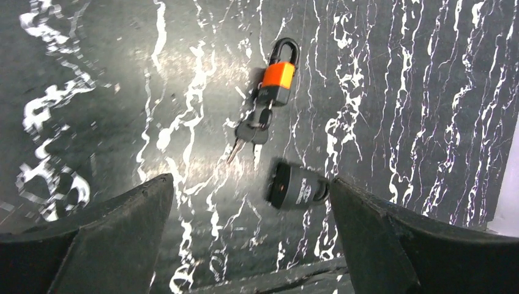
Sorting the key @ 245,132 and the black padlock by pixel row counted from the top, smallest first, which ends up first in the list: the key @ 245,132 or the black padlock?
the key
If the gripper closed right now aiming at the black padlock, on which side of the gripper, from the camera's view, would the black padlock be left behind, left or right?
right
